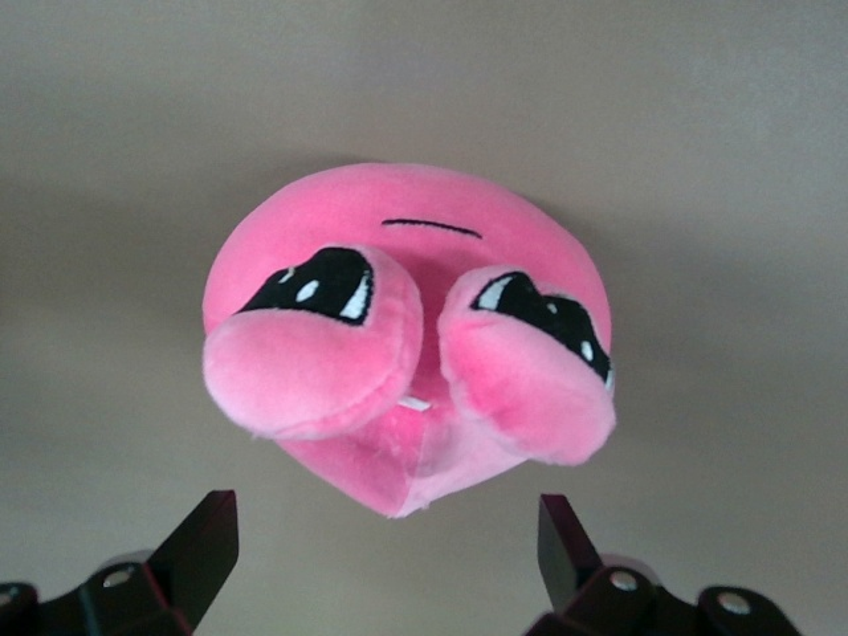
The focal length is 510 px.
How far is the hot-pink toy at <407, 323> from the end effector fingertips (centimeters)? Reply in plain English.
Measured from the fingertips, the hot-pink toy at <407, 323> is 6.3 cm away.
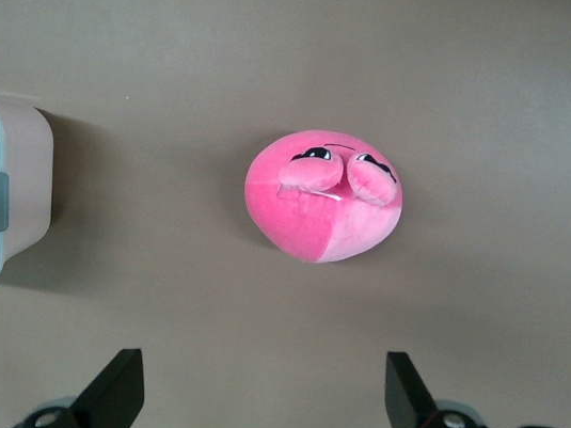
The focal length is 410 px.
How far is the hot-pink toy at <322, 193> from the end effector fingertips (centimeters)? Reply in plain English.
Measured from the fingertips, the hot-pink toy at <322, 193> is 26.9 cm away.
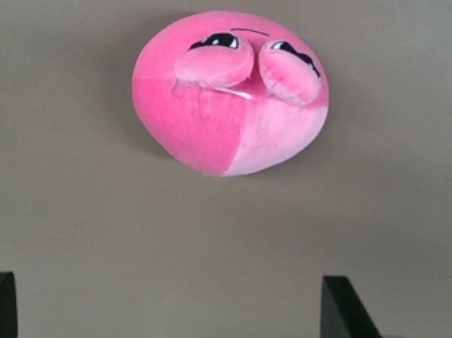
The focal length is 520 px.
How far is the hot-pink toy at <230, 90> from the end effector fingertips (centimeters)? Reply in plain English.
Measured from the fingertips, the hot-pink toy at <230, 90> is 26.1 cm away.
